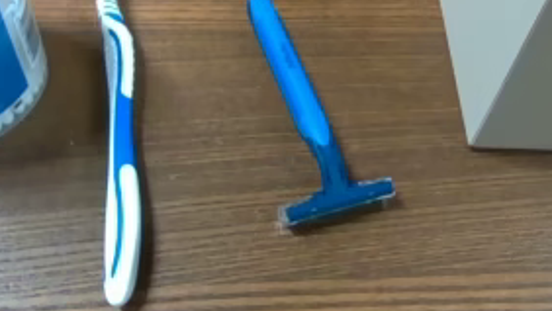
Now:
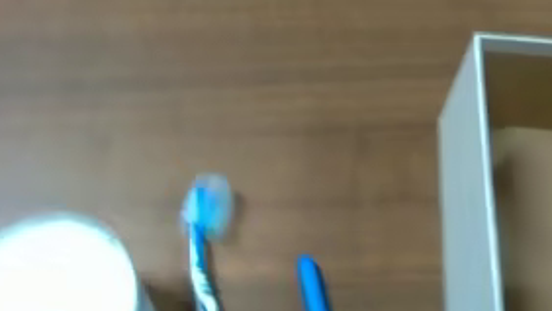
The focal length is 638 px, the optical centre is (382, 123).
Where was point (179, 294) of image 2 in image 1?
[77, 35]
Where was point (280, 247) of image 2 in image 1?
out of view
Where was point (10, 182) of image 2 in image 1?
out of view
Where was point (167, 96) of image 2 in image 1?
out of view
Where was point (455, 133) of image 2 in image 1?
out of view
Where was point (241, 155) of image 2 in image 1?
out of view
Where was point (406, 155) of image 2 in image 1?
out of view
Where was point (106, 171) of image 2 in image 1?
out of view
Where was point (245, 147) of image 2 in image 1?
out of view
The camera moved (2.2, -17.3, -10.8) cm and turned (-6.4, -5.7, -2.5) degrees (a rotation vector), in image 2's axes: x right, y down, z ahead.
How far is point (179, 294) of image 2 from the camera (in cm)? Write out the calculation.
Same point in image 1: (77, 35)
Lens distortion: small
Without the rotation = (77, 35) rotated by (6.4, 5.7, 2.5) degrees = (151, -46)
Disparity in y = -46 - 294 = -340 px
Pixels from centre = -46 - 123 = -169 px
Depth = (focal length * move down - pixels from centre * move ahead) / disparity = (638 * (-17.3) - (-169) * (-10.8)) / (-340) = (-11037.4 - 1825.2) / (-340) = -12862.6 / (-340) = 37.8 cm
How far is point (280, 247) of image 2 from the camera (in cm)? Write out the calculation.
Same point in image 1: out of view, so can't triangulate
Depth by eye ~ 39.8 cm
